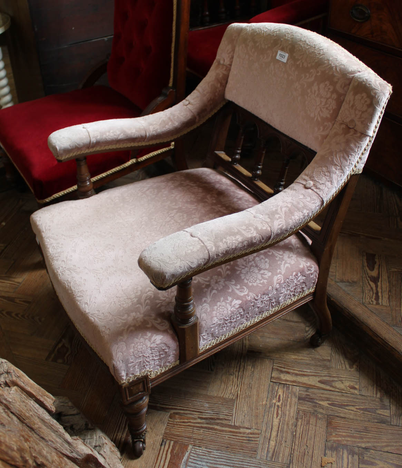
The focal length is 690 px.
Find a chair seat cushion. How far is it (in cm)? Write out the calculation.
Position in the image: (129, 294)
Opposite edges: (48, 264), (316, 273)
Span in pixels = √((316 - 48)² + (273 - 264)²) = 268 px
True span ≈ 63.9 cm
Depth = focal length · true span / span in pixels = 690 · 63.9 / 268 = 164.5 cm
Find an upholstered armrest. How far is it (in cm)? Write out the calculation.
Position in the image: (261, 215)
Opposite edges: (151, 281), (385, 101)
Span in pixels = √((385 - 151)² + (281 - 101)²) = 295 px
True span ≈ 64.1 cm
Depth = focal length · true span / span in pixels = 690 · 64.1 / 295 = 149.9 cm
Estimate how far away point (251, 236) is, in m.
1.471
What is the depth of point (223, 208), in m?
1.788
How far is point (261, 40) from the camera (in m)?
1.705
